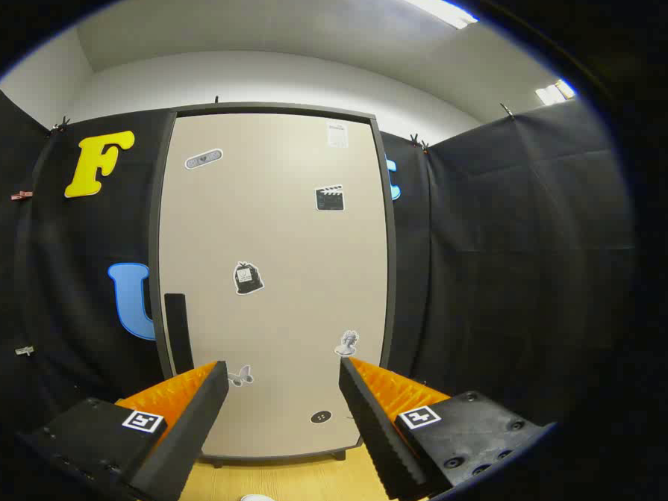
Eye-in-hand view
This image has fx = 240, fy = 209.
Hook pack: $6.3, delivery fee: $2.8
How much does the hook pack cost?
$6.3

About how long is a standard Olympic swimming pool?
50 metres

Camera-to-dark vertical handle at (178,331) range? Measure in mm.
271

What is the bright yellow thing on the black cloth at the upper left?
A letter F

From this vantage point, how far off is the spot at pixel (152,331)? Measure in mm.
576

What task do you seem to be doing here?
Possibly opening the cabinet door

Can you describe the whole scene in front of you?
A tall beige panel with a dark frame stands on a light wood floor, decorated with several small stickers. Black cloth hangs on both sides, with large yellow and blue letters on it. My two gripper fingers, with orange parts and square markers, reach in from the bottom.

